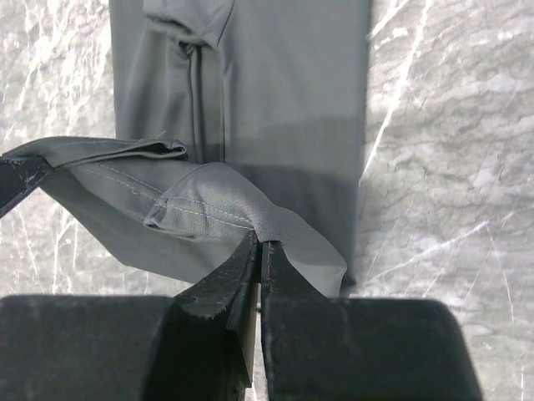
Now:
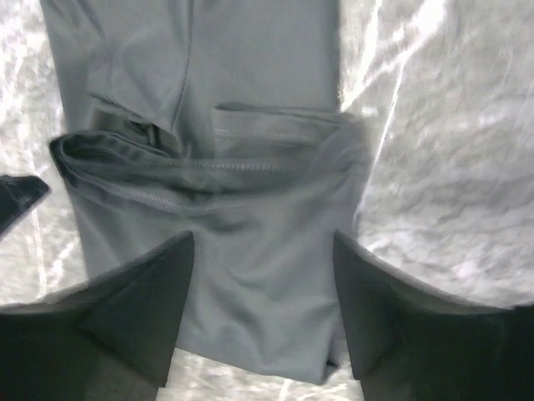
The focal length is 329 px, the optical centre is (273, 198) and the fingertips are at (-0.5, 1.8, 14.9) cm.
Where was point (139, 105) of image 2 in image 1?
[192, 20]
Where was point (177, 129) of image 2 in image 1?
[222, 45]
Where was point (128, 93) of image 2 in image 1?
[183, 11]
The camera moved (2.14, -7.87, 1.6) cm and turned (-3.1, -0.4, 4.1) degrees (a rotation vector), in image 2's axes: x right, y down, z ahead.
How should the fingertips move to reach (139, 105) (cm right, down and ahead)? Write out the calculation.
Match in image 1: (192, 20)
Lens distortion: small
With the camera's turn undone = (192, 20) rotated by (3.1, 0.4, -4.1) degrees = (178, 3)
Shift in y = 3 - 105 = -102 px
Pixels from centre = 3 - 198 = -195 px
Depth = (focal length · move down - pixels from centre · move ahead) / shift = (329 · (-7.87) - (-195) · 1.6) / (-102) = (-2589.23 - (-312)) / (-102) = -2277.23 / (-102) = 22.3 cm
Right of the camera = (x - centre x) · depth / focal length = (139 - 273) · 22.3 / 329 = -9.1 cm
Down from the camera = (y - centre y) · depth / focal length = (105 - 198) · 22.3 / 329 = -6.3 cm
From the fingertips = (right, down, depth) - fingertips = (-9.1, -6.3, 22.3) - (-0.5, 1.8, 14.9) = (-8.6, -8.1, 7.4) cm
Between the fingers? no
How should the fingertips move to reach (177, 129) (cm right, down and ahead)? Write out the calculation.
Match in image 1: (222, 45)
Lens distortion: small
With the camera's turn undone = (222, 45) rotated by (3.1, 0.4, -4.1) degrees = (211, 27)
Shift in y = 27 - 129 = -102 px
Pixels from centre = 27 - 198 = -171 px
Depth = (focal length · move down - pixels from centre · move ahead) / shift = (329 · (-7.87) - (-171) · 1.6) / (-102) = (-2589.23 - (-273.6)) / (-102) = -2315.63 / (-102) = 22.7 cm
Right of the camera = (x - centre x) · depth / focal length = (177 - 273) · 22.7 / 329 = -6.6 cm
Down from the camera = (y - centre y) · depth / focal length = (129 - 198) · 22.7 / 329 = -4.8 cm
From the fingertips = (right, down, depth) - fingertips = (-6.6, -4.8, 22.7) - (-0.5, 1.8, 14.9) = (-6.1, -6.6, 7.8) cm
Between the fingers? no
